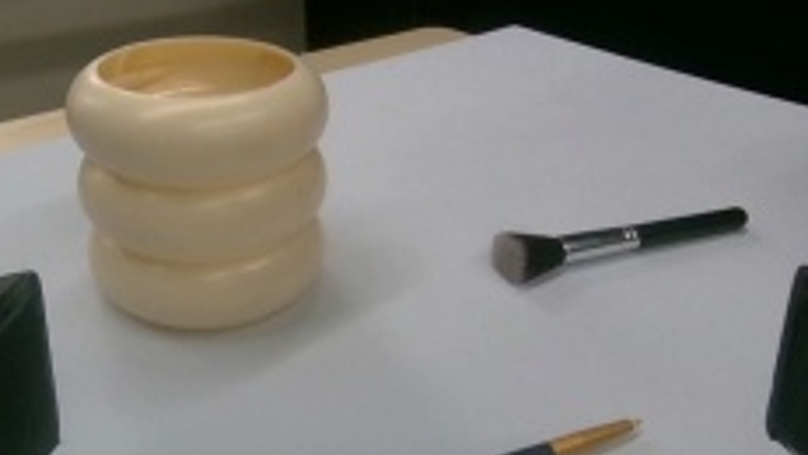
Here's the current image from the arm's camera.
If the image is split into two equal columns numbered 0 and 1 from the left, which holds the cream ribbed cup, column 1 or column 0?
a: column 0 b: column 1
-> a
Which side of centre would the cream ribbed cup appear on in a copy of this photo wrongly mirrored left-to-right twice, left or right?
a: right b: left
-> b
